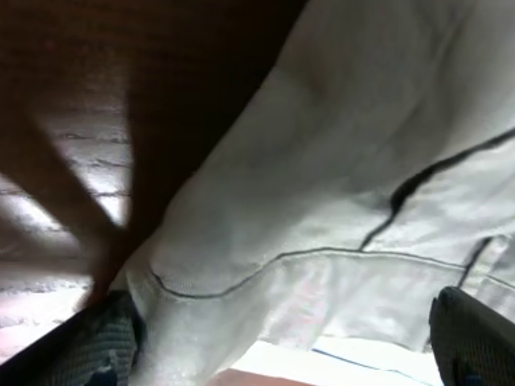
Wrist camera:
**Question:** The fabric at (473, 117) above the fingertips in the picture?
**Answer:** Yes.

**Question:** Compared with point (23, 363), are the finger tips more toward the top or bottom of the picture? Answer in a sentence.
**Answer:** The finger tips are nearer the top of the picture than point (23, 363).

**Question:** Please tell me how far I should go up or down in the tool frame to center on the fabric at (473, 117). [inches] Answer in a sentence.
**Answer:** The gripper should go 1.6 in up.

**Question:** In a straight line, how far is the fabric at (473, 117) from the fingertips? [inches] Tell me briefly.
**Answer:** Close to 2.3 in.

